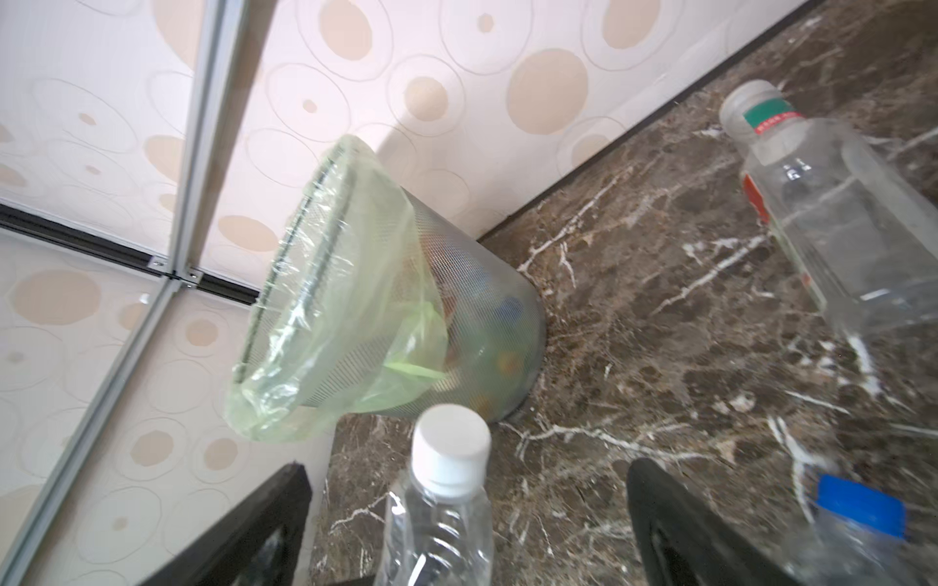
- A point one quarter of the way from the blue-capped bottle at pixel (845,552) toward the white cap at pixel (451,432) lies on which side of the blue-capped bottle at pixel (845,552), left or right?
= left
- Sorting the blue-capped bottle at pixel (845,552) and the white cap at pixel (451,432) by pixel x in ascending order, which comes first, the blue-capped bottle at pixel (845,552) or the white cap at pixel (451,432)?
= the white cap
